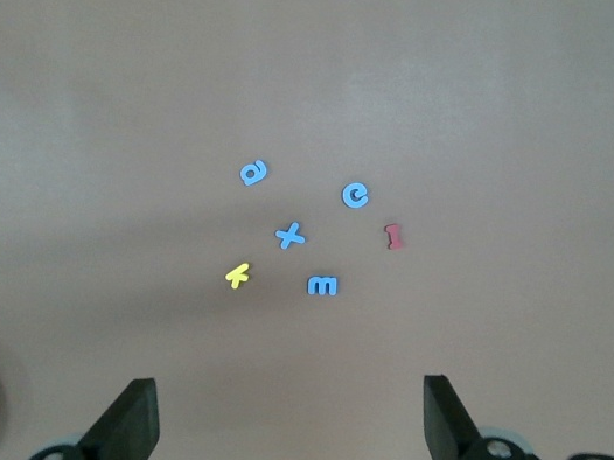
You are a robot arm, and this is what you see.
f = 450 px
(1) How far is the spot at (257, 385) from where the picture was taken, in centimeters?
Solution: 62.6 cm
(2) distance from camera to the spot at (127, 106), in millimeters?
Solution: 570 mm
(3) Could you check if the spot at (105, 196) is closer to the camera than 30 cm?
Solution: no
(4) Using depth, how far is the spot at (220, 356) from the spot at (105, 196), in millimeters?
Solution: 260 mm
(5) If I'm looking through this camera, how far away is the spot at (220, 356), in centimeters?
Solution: 62.1 cm
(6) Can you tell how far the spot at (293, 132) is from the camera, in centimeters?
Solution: 56.8 cm
